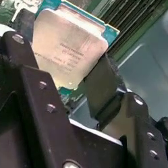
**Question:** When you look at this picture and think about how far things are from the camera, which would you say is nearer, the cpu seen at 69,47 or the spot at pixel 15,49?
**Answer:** The spot at pixel 15,49, I think.

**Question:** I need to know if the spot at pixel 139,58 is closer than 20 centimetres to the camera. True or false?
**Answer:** False.

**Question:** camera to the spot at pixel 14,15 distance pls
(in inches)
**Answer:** 9.6 inches, roughly.

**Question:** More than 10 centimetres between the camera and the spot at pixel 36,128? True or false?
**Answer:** False.

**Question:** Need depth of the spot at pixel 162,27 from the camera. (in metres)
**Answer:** Depth: 0.259 metres.

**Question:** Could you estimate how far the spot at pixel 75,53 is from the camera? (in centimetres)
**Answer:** It's 14.8 centimetres away.

